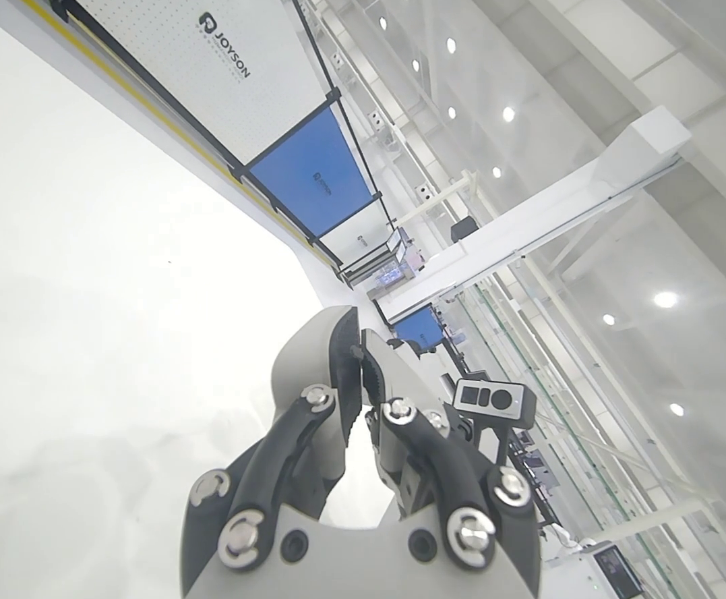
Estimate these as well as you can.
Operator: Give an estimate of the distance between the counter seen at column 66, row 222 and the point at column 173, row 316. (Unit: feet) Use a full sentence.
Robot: From the counter seen at column 66, row 222 to the point at column 173, row 316 it is 0.3 feet.
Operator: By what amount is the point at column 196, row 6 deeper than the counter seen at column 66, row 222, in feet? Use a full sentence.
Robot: From the viewpoint, the point at column 196, row 6 is farther than the counter seen at column 66, row 222 by approximately 4.3 feet.
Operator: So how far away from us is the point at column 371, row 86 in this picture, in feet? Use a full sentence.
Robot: The point at column 371, row 86 is at a depth of 16.5 feet.
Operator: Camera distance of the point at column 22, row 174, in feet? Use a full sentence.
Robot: The distance from the camera to the point at column 22, row 174 is 0.7 feet.
